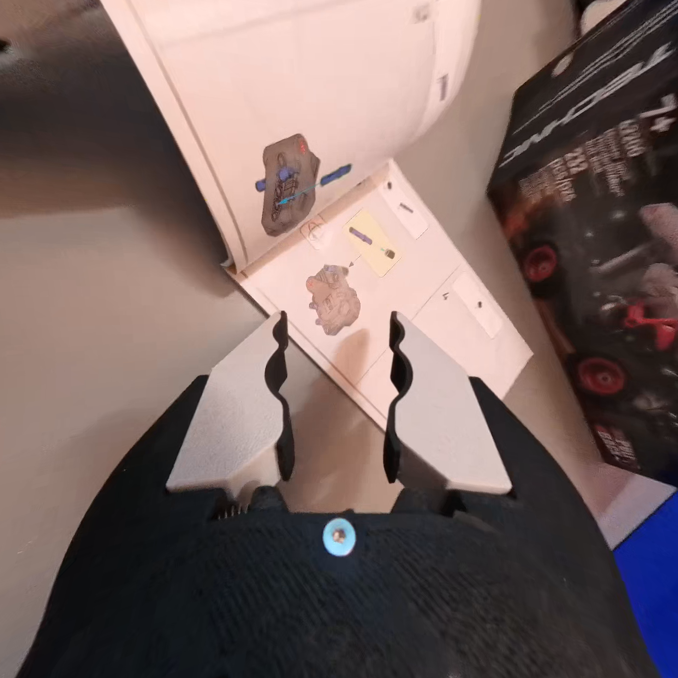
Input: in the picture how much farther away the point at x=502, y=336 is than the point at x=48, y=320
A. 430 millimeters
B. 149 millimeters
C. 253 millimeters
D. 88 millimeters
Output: D. 88 millimeters
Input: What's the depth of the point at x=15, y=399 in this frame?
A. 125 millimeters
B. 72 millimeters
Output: A. 125 millimeters
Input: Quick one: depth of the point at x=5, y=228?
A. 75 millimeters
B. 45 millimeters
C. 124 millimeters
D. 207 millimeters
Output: C. 124 millimeters
